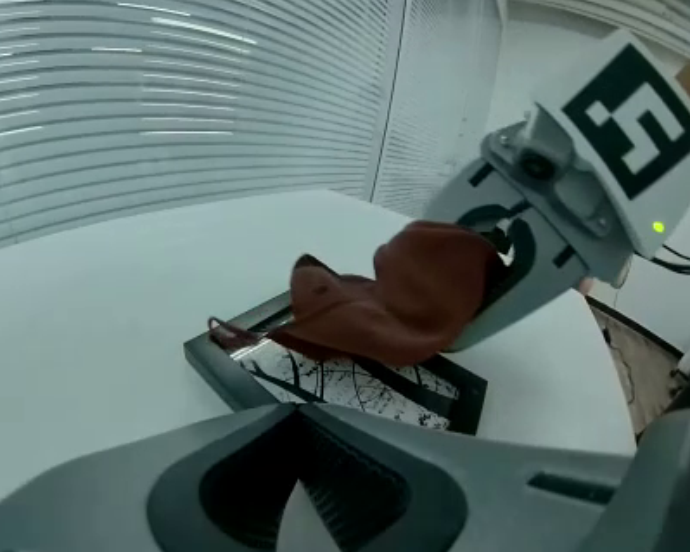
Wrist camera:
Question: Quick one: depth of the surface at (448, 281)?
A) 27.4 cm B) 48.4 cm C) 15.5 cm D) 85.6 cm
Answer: C

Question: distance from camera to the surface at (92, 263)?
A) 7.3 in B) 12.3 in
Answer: A

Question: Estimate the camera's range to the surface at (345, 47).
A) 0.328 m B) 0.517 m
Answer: B

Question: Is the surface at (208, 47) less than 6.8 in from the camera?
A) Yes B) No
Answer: B

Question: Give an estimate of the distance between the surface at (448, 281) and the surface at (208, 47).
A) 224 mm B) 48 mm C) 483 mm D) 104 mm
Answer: C

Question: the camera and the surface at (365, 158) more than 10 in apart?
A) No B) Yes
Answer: B

